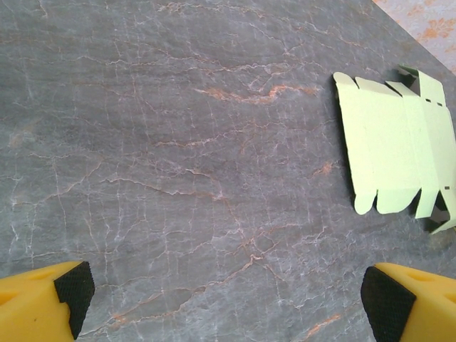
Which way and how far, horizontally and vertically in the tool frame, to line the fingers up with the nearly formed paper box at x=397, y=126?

Right: 25.1cm / down: 4.7cm.

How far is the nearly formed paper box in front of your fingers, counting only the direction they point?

33.5cm.

